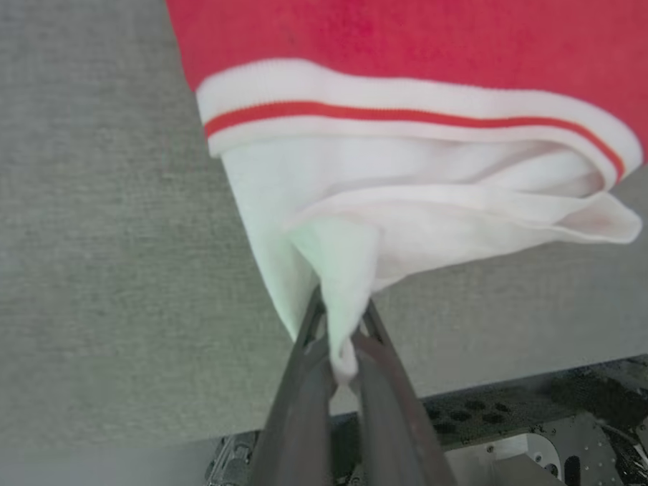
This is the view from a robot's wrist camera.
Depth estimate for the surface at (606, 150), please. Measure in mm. 125 mm.
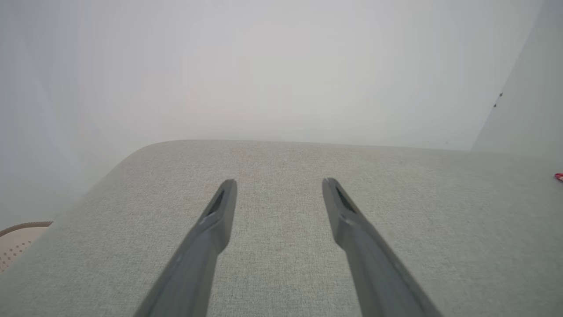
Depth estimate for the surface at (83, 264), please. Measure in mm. 225 mm.
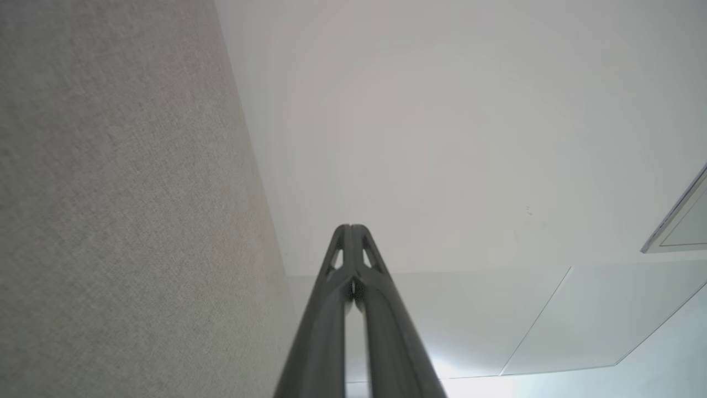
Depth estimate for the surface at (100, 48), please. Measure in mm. 151 mm.
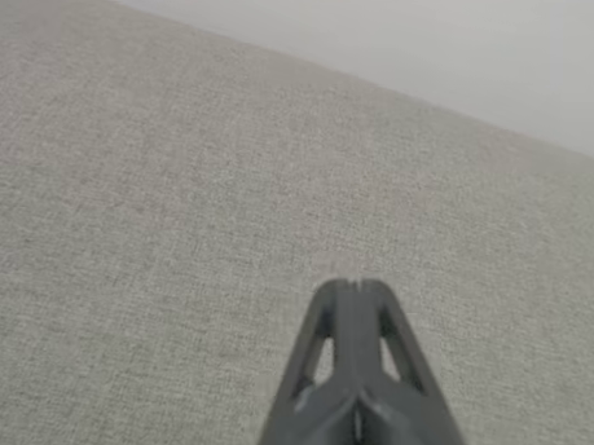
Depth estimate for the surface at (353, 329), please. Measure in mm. 91 mm.
